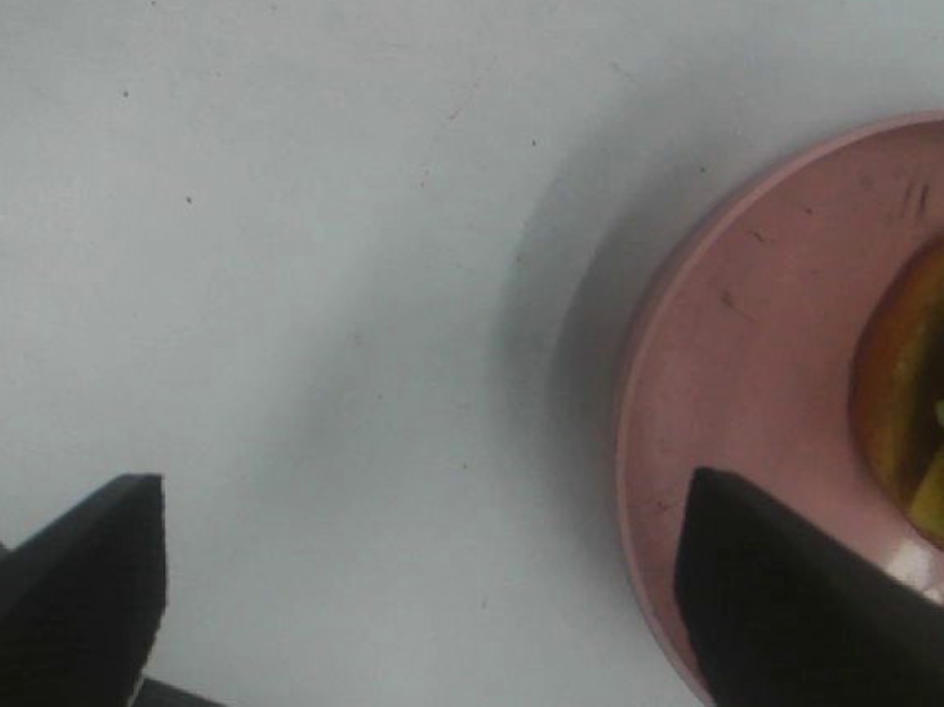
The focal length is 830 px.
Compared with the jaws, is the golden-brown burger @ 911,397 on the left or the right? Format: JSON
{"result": "right"}
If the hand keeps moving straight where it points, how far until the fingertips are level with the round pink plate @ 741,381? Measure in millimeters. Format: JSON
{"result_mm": 140}
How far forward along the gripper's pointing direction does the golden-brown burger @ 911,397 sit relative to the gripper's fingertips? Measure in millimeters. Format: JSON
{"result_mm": 110}
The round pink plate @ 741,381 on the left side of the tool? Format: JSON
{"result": false}
